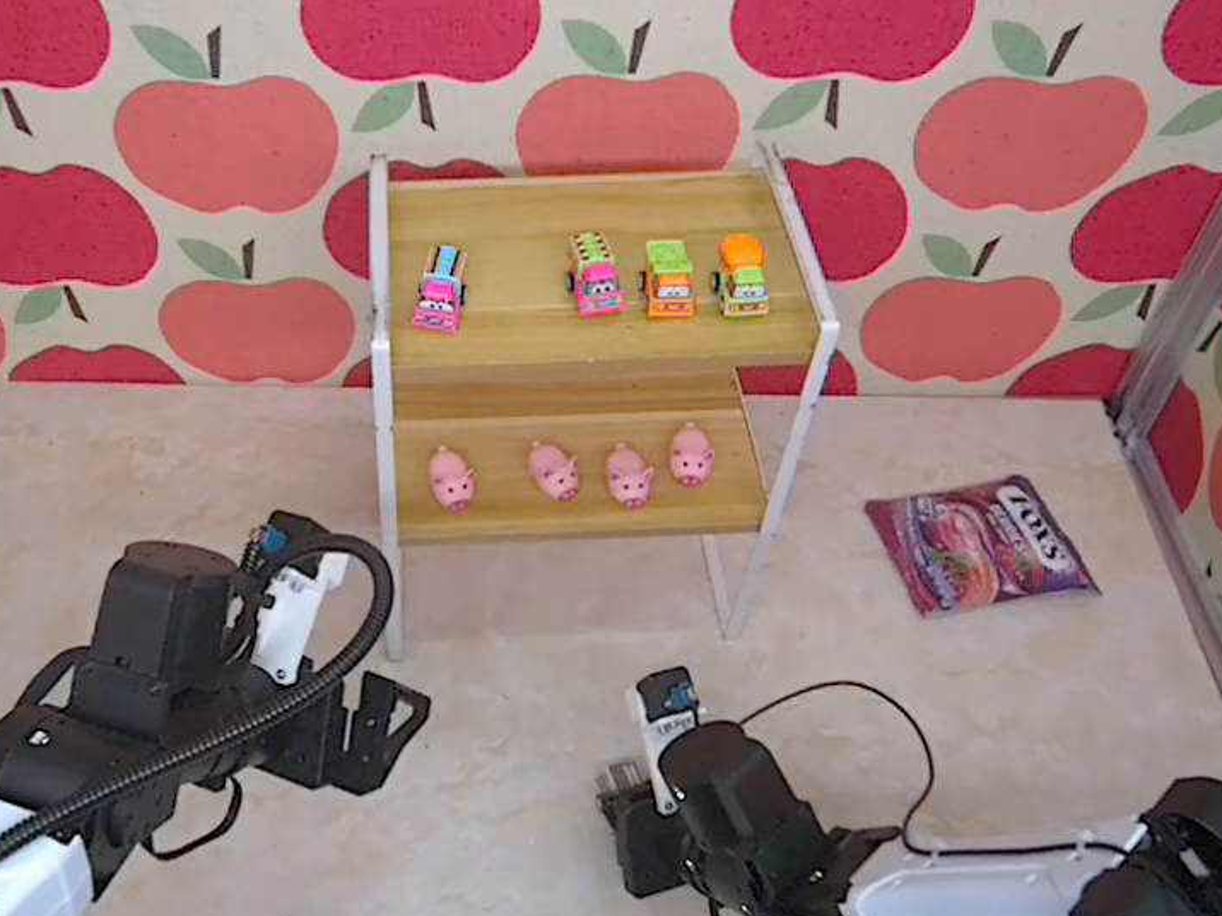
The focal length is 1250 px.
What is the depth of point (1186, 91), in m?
1.02
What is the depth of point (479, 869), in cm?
93.4
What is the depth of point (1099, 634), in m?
1.07
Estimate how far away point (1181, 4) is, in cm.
96.6
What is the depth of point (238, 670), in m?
0.69
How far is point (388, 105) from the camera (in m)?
1.04
